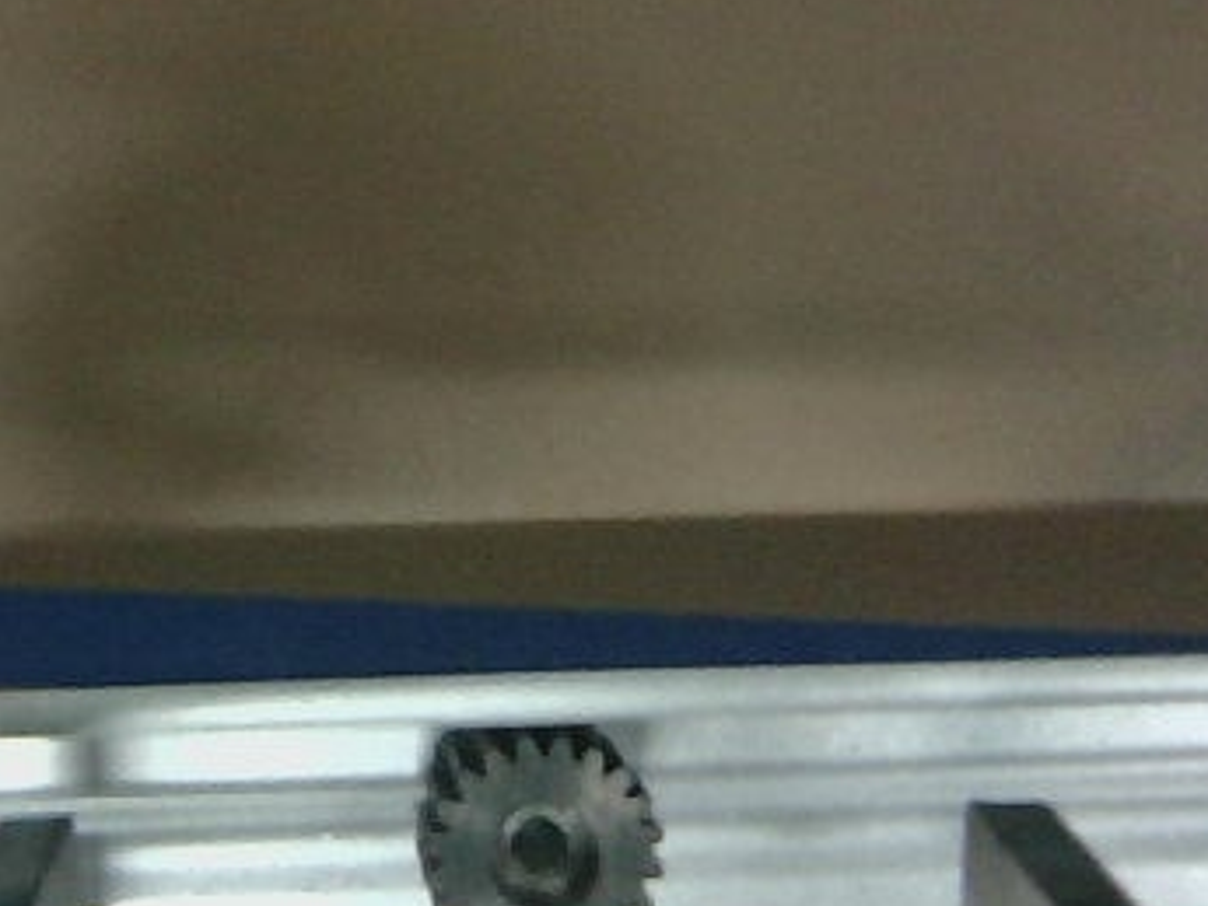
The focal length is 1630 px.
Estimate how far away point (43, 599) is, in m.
0.15
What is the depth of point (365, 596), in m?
0.15
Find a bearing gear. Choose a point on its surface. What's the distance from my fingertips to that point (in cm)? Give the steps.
Where the fingertips would meet: pixel (512, 865), depth ≈ 16.0 cm
Bearing gear: pixel (537, 830), depth ≈ 14.5 cm
Ahead = object depth - fingertip depth = 14.5 - 16.0 = -1.5 cm
Right of the fingertips ≈ 0.1 cm
Down from the fingertips ≈ -0.9 cm
Distance = √(ahead² + right² + down²) = √((-1.5)² + 0.1² + (-0.9)²) = 1.8 cm
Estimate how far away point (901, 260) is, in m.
0.15
